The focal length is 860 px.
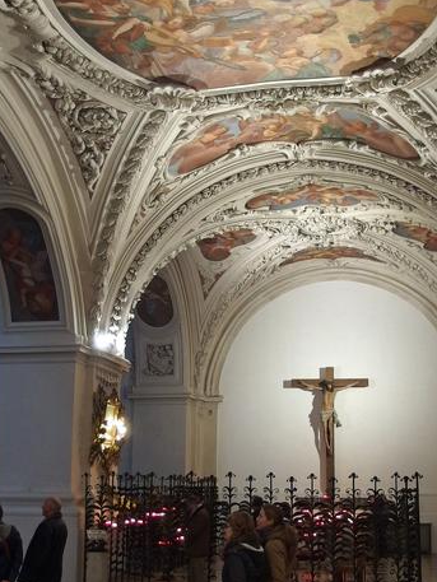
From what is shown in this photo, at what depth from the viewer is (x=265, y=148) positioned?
45.5ft

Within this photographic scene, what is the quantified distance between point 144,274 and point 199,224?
1.46 meters

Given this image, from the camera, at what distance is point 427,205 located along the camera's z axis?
14352 millimetres

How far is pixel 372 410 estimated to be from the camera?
20414mm

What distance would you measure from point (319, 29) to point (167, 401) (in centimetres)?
1205

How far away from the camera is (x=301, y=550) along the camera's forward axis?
13.1 m

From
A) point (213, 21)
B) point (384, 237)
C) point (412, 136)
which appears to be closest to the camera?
point (213, 21)

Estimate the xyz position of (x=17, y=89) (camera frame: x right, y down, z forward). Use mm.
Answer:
(-2574, -2571, 11348)

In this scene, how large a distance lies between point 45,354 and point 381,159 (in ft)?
20.2

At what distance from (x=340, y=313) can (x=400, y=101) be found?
1012cm

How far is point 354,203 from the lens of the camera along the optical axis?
55.3ft

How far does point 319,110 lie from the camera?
12.3 meters

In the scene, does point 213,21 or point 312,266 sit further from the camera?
point 312,266

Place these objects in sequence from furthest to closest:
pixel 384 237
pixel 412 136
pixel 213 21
pixel 384 237 > pixel 412 136 > pixel 213 21

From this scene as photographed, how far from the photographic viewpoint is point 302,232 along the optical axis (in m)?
18.6

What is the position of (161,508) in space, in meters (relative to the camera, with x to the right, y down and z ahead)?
(-0.86, 3.28, 12.86)

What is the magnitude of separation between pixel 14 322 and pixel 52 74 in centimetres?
439

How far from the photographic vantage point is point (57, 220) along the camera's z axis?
42.4 ft

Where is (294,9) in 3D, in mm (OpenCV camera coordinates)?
(846, -3091, 9660)

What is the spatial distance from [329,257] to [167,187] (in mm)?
7668

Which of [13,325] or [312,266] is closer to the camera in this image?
[13,325]

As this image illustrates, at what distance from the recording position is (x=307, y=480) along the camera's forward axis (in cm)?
2046

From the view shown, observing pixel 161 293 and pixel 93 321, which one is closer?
pixel 93 321
